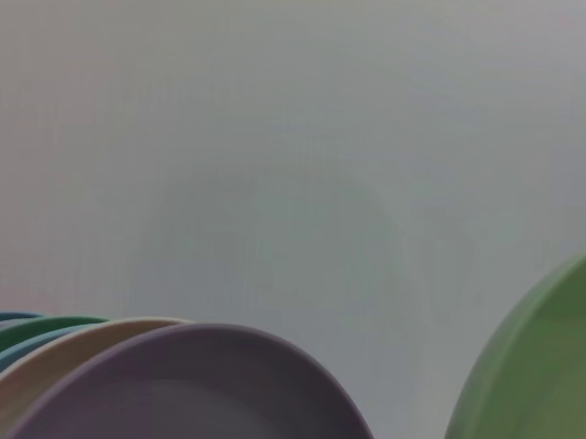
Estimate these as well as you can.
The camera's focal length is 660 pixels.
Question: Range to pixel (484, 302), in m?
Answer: ~0.461 metres

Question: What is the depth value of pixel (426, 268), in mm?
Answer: ~455 millimetres

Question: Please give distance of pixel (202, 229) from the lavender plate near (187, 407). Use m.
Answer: ~0.204 metres

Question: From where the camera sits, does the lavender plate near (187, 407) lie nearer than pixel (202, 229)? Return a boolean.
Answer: true

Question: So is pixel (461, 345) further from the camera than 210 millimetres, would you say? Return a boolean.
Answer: true

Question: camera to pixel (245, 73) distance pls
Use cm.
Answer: ~44.4 centimetres

